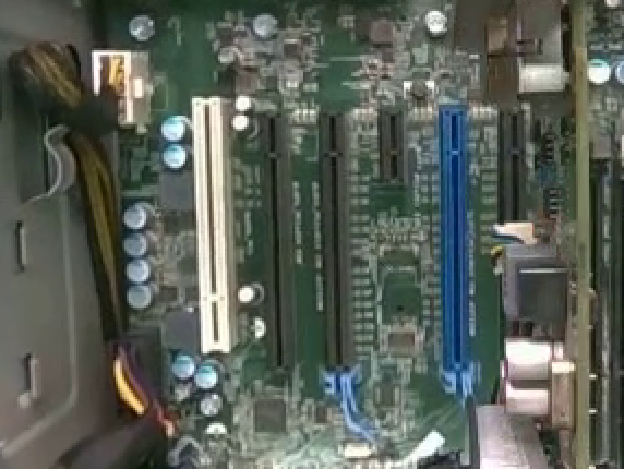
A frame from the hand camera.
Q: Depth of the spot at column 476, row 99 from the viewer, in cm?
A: 29.2 cm.
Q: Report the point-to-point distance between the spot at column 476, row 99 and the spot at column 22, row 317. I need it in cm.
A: 15.7 cm.
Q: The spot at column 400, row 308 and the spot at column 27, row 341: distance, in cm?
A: 11.8 cm.
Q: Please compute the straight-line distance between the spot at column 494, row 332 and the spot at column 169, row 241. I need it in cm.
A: 11.8 cm.
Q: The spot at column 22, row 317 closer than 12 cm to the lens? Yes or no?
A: No.
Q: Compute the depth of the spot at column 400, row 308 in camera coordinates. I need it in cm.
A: 30.2 cm.
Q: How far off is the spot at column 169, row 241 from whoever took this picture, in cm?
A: 31.2 cm.
